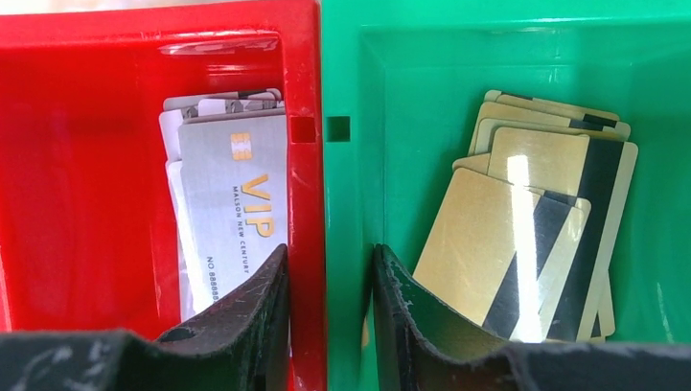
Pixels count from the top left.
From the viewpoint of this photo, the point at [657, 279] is 0.167 metres away.
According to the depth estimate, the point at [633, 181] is 0.173 metres from the camera.
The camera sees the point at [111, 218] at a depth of 0.180 metres.
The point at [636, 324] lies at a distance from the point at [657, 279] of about 0.024 metres.
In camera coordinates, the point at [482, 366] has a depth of 0.032 metres.
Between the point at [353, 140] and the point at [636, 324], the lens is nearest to the point at [353, 140].
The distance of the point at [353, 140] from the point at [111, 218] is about 0.126 metres.
